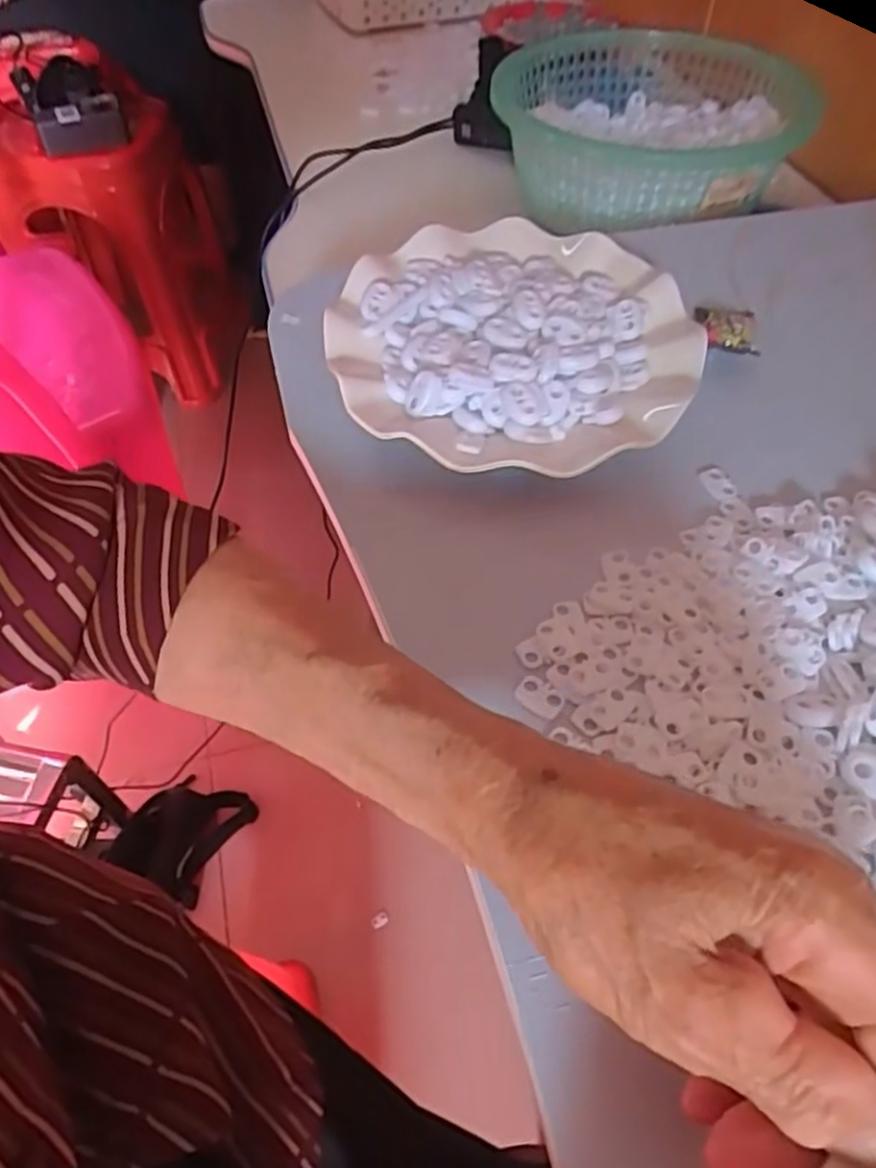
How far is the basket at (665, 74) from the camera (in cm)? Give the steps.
Endpoints: (511, 143), (823, 101)
Physical size ≈ 23.3 cm
Size in pixels = √((823 − 511)² + (143 − 101)²) = 315 px
Focal length ≈ 750 px
Distance = focal length × physical size ÷ size in pixels = 750 × 23.3 ÷ 315 = 55.5 cm
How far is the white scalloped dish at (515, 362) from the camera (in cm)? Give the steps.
Endpoints: (322, 341), (707, 341)
Physical size ≈ 18.8 cm
Size in pixels = 707 − 322 = 385 px
Distance = focal length × physical size ÷ size in pixels = 750 × 18.8 ÷ 385 = 36.6 cm
